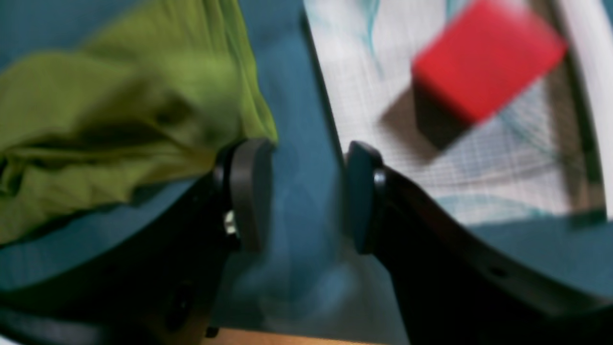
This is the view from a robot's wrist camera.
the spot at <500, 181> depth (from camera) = 0.11m.
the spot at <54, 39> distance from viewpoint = 0.21m.
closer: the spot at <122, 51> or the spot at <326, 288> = The spot at <326, 288>.
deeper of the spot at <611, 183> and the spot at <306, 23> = The spot at <306, 23>.
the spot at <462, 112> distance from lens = 0.09m.
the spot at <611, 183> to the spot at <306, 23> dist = 0.14m.
